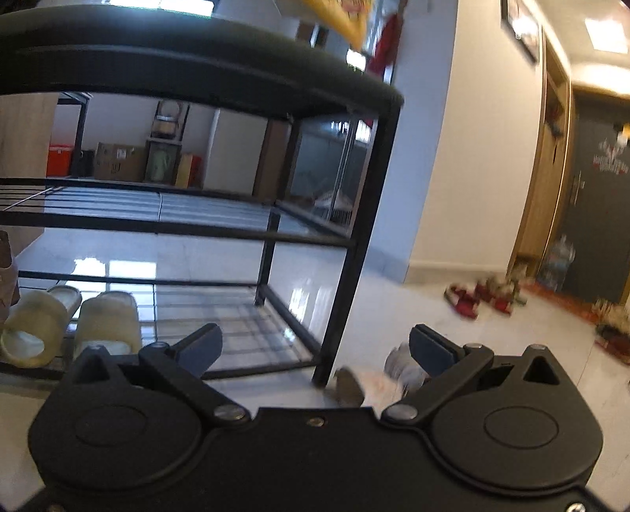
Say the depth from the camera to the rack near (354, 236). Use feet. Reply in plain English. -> The rack near (354, 236) sits 1.4 ft from the camera.
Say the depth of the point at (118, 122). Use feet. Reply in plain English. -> The point at (118, 122) sits 7.1 ft from the camera.
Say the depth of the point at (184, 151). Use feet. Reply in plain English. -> The point at (184, 151) sits 8.5 ft from the camera.
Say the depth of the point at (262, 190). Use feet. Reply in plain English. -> The point at (262, 190) sits 8.5 ft from the camera.
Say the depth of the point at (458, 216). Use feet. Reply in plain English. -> The point at (458, 216) sits 3.8 ft from the camera.
